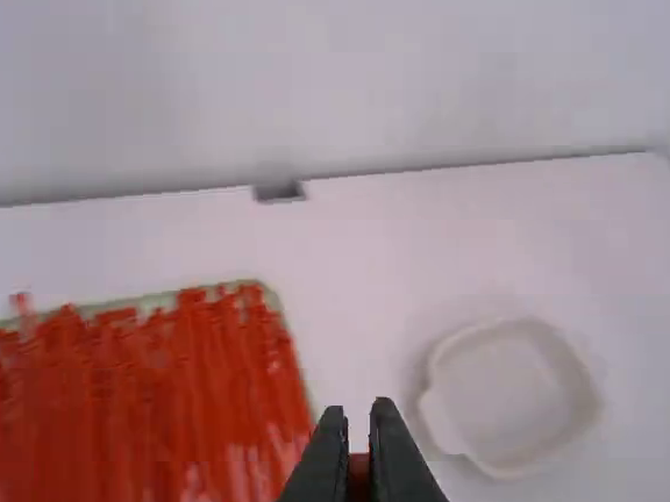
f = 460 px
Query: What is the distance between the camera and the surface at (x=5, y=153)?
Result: 43.6 centimeters
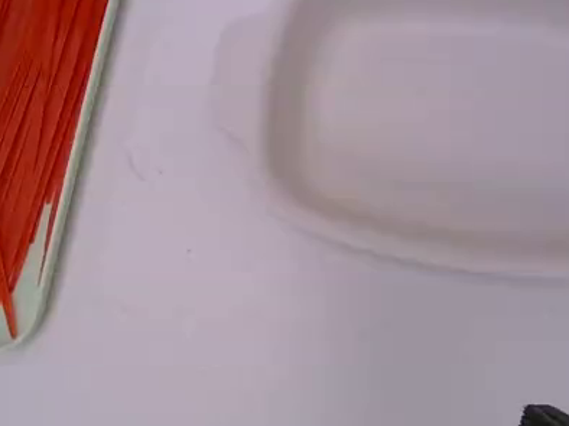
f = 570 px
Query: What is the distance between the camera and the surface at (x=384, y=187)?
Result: 29.8 centimeters
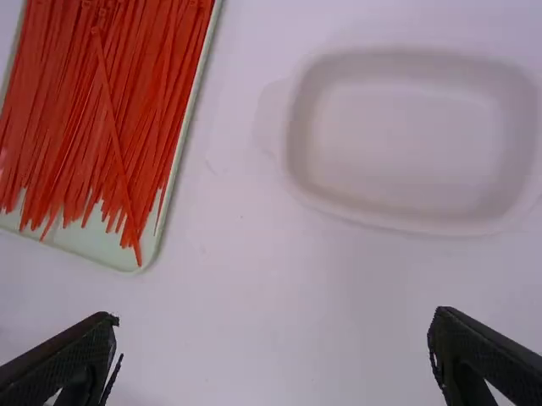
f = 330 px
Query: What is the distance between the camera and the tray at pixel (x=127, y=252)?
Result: 35.1 centimeters
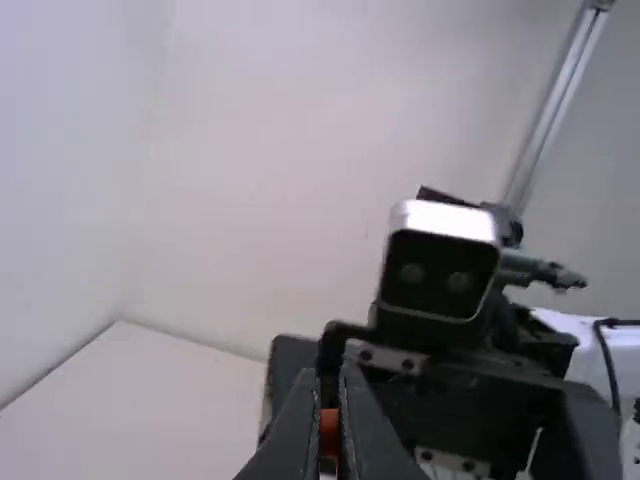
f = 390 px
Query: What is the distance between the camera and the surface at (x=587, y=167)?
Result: 83.9 centimeters
